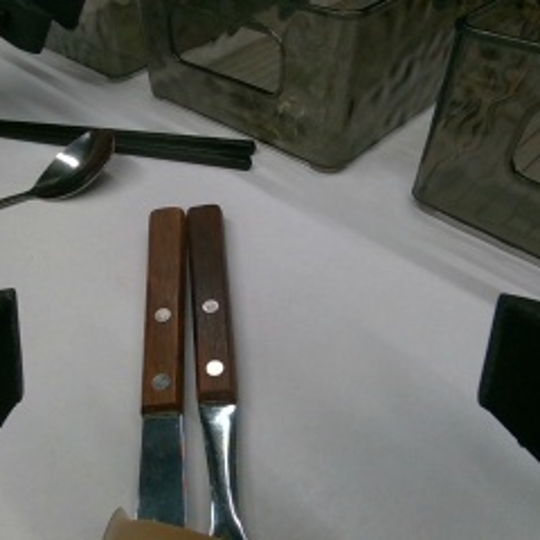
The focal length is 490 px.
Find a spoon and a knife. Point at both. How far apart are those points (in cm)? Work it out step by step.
Spoon: pixel (68, 174), depth ≈ 24.6 cm
Knife: pixel (163, 507), depth ≈ 13.7 cm
Offset in the image plane ≈ 12.8 cm
Depth offset = 24.6 - 13.7 = 10.9 cm
Straight-line distance = √(offset in the image plane² + depth offset²) = √(12.8² + 10.9²) = 16.8 cm
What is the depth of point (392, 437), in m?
0.148
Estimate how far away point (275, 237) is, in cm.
21.6
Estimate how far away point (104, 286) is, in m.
0.205
